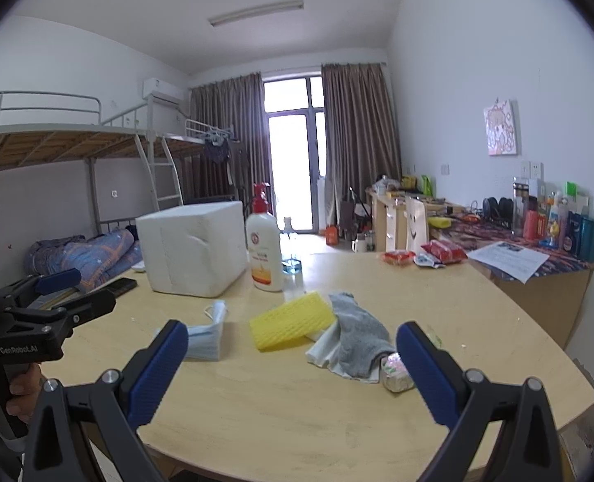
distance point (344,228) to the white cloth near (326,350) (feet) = 10.7
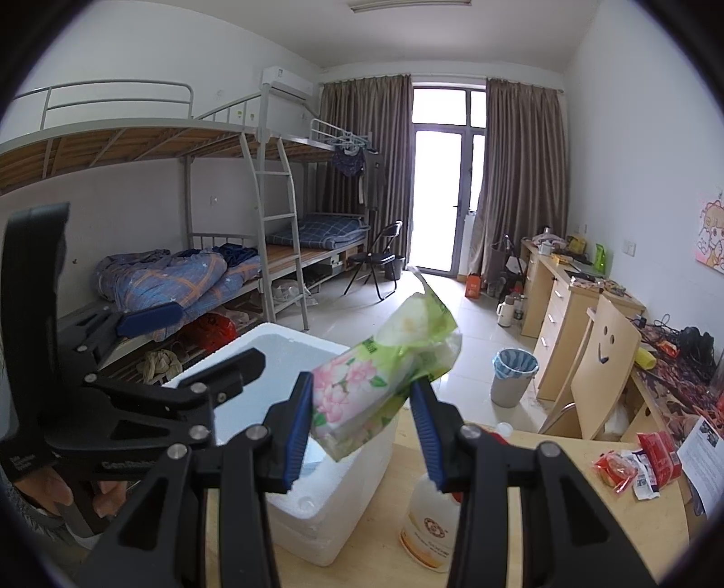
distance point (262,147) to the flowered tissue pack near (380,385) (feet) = 6.3
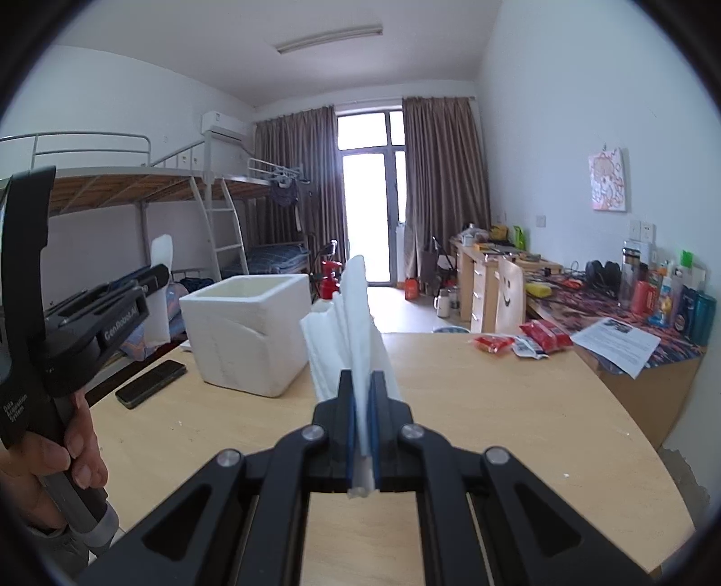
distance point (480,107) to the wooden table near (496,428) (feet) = 13.2
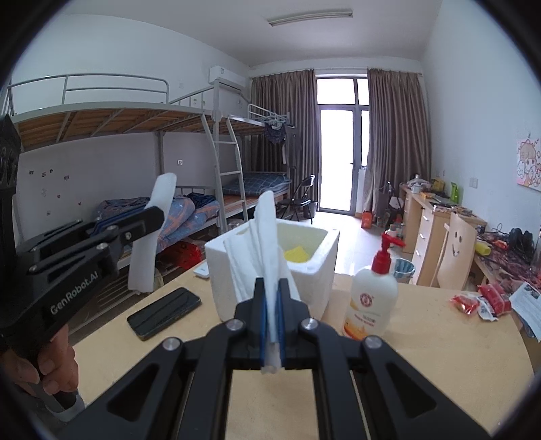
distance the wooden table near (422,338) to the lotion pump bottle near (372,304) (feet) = 0.6
